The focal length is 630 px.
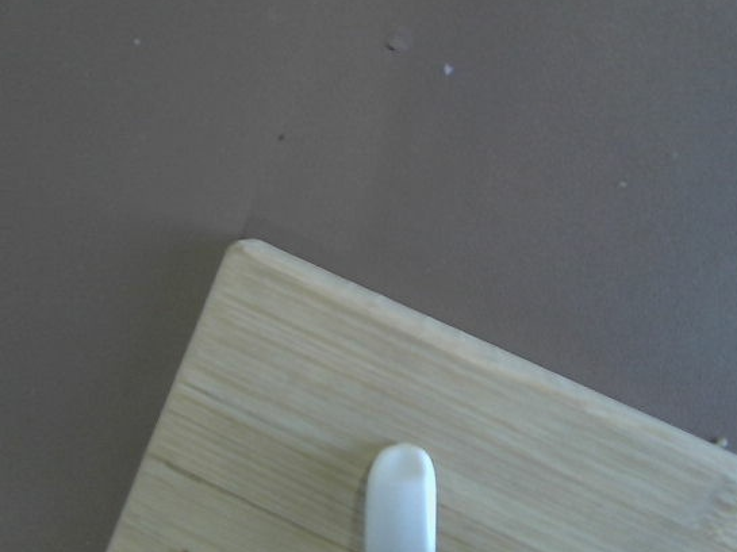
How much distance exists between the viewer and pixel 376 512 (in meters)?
0.154

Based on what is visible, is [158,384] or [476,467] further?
[158,384]

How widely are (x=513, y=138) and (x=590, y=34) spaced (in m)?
0.033

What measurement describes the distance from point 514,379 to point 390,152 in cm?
6.9

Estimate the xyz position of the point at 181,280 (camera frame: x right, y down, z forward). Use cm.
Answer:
(-5.4, 0.1, 18.4)

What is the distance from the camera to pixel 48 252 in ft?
0.621

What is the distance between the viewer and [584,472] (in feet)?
0.513

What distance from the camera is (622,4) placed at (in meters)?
0.160

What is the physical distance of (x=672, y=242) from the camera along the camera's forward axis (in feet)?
0.537

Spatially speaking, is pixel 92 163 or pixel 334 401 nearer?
pixel 334 401

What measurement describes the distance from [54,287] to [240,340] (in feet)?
0.217

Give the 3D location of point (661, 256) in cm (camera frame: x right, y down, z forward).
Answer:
(7.8, -0.5, 16.5)

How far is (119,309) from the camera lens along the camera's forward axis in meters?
0.188

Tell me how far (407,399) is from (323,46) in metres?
0.098

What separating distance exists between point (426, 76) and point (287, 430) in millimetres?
102

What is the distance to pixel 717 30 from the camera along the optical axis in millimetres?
157

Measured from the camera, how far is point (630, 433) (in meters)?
0.154

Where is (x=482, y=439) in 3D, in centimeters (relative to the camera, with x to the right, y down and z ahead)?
(2.9, 4.2, 15.9)

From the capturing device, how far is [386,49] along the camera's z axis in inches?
6.67

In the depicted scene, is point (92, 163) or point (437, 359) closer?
point (437, 359)

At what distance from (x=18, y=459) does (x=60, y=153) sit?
96mm
